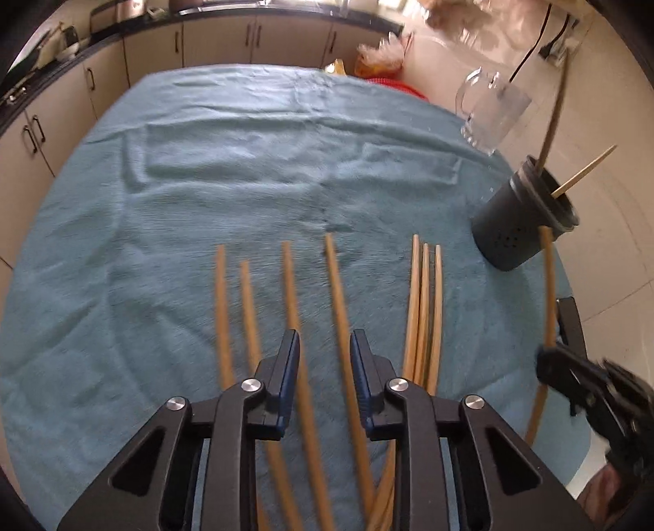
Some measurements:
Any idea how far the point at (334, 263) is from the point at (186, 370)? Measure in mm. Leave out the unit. 118
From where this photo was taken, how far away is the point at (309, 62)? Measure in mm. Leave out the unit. 955
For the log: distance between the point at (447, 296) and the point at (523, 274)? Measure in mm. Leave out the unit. 144
